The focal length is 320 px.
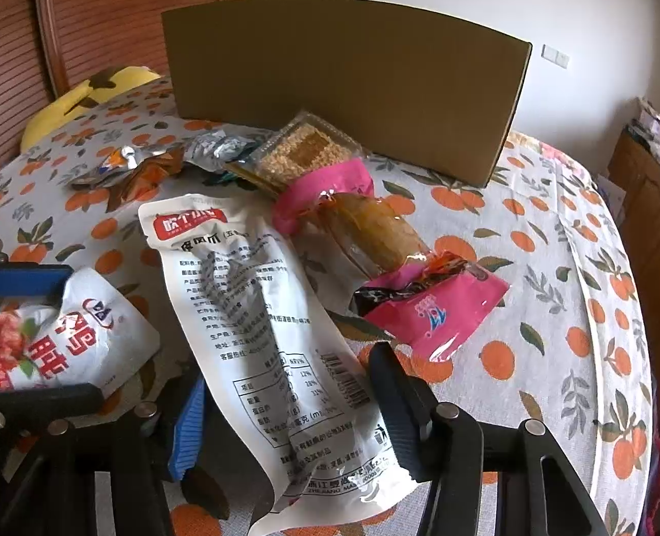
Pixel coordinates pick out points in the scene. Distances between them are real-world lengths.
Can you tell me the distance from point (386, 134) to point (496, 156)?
0.09 m

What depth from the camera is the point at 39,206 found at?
0.17m

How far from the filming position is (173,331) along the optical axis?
0.12 m

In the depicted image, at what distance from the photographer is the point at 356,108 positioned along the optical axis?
8.37 inches

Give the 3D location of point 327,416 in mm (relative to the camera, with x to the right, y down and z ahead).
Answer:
(0, 47, 91)

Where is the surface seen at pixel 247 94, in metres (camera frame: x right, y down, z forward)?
(-0.066, -0.149, 0.232)

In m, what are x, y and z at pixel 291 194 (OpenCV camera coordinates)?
(-0.018, -0.036, 0.148)

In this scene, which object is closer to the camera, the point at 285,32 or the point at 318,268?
the point at 318,268

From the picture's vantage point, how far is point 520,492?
1.90 inches

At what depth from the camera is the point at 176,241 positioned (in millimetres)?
133

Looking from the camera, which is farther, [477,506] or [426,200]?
[426,200]

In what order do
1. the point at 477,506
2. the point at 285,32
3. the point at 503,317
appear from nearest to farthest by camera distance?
the point at 477,506 → the point at 503,317 → the point at 285,32

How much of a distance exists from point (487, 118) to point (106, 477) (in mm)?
283

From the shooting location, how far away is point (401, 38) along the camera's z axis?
0.16m

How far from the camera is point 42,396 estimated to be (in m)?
0.07

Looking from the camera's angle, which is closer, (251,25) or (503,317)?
(503,317)

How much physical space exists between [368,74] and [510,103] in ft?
0.33

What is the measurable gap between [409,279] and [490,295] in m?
0.04

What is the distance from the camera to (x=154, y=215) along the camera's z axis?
137 millimetres

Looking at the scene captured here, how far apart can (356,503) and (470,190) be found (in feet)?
0.70

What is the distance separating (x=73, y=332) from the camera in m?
0.10

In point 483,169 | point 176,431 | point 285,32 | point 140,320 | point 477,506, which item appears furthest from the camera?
point 483,169

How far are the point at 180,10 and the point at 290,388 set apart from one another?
293 millimetres
